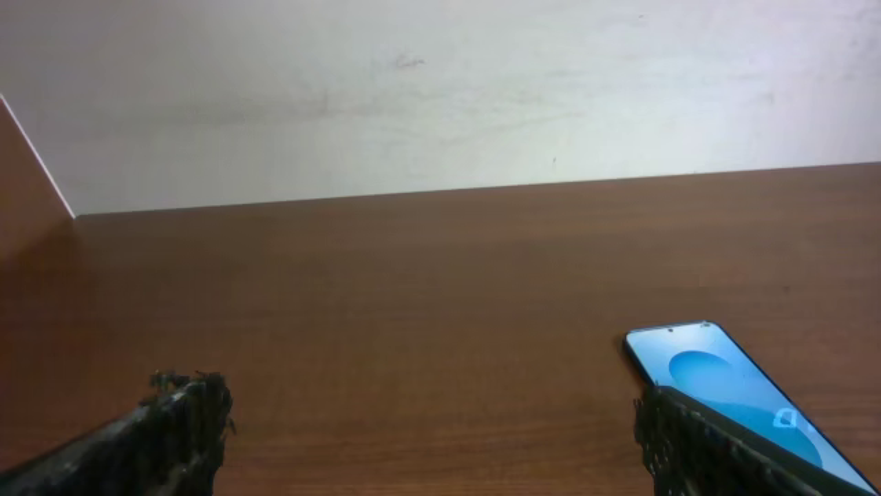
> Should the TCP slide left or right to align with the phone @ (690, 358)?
Right.
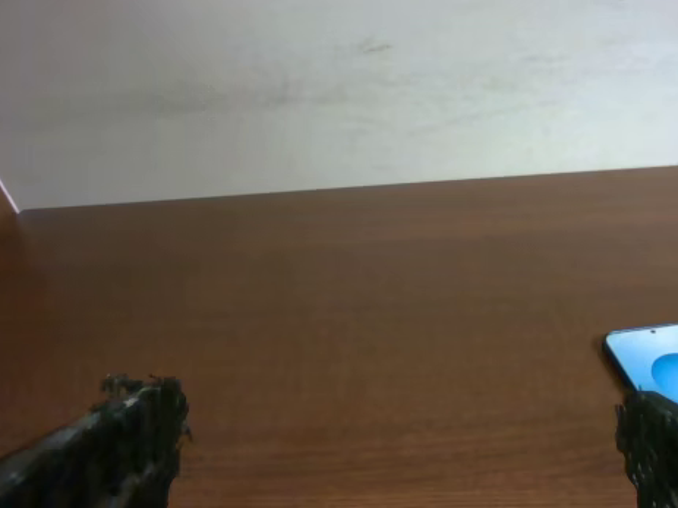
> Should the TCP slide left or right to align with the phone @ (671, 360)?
Right.
